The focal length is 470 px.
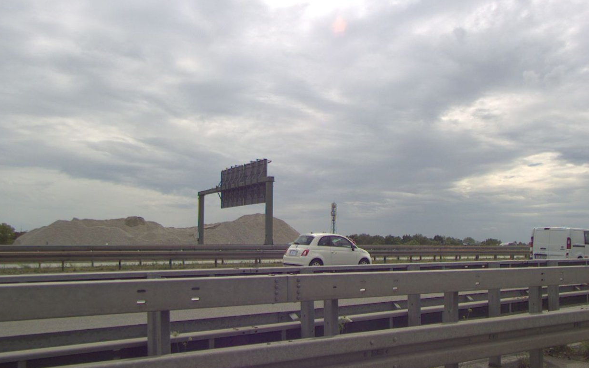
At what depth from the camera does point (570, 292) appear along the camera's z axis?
21.9ft

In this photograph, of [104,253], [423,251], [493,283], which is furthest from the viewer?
[423,251]

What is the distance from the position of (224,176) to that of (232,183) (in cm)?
337

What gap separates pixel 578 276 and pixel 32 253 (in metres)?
16.5

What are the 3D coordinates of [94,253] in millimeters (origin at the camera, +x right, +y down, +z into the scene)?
(-7439, 2455, 17229)

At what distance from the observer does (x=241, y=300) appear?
304 cm

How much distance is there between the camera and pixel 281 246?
15.7 meters

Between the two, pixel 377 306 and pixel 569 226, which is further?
pixel 569 226

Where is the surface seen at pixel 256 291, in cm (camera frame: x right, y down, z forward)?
(-26, 69, 312)

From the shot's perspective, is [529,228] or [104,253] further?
[529,228]

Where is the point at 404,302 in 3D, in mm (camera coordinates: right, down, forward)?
(1092, 1133, 4626)

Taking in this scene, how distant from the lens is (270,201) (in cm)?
4382

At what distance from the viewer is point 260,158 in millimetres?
46203

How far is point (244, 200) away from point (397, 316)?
147ft

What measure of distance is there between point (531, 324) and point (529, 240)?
18410 mm

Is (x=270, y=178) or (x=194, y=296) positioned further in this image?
(x=270, y=178)

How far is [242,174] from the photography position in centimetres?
4929

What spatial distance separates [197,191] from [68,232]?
30174 mm

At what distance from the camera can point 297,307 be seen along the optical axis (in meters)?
3.82

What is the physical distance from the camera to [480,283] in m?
4.33

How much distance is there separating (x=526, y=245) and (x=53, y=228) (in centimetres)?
7188

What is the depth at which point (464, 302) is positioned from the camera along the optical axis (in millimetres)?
5315

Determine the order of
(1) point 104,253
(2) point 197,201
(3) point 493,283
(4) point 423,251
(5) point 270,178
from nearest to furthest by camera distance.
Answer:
(3) point 493,283
(1) point 104,253
(4) point 423,251
(5) point 270,178
(2) point 197,201
